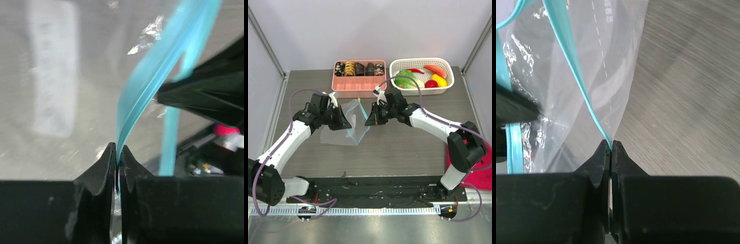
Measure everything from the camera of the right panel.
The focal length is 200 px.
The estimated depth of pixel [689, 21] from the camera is 23 cm.
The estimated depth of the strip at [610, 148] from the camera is 12 cm.
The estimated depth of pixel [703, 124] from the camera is 23 cm.
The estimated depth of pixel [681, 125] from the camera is 25 cm.
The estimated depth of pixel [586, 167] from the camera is 9 cm.
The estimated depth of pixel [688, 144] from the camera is 25 cm.
